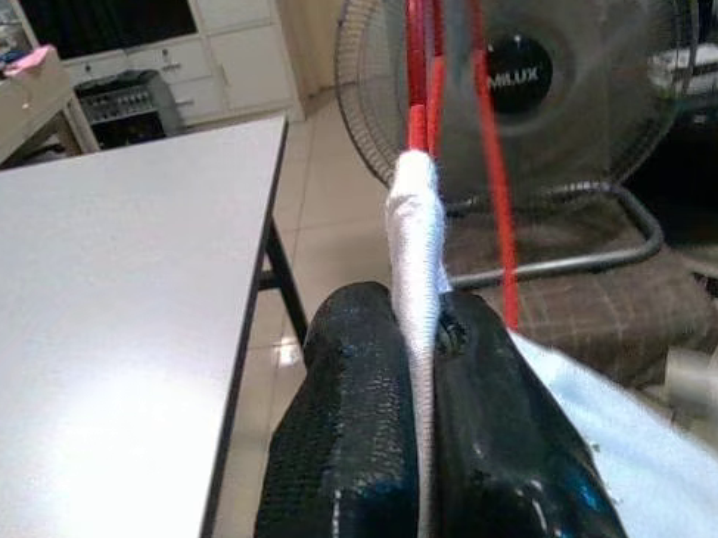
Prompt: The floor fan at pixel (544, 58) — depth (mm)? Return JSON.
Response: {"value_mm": 796}

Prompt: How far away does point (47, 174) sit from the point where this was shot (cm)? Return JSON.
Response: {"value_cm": 87.6}

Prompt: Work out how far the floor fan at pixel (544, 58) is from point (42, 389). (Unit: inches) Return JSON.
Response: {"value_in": 27.8}

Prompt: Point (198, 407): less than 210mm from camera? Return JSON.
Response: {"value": false}

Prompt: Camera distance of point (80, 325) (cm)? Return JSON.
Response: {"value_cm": 53.7}

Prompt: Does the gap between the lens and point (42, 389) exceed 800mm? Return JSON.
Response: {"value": false}

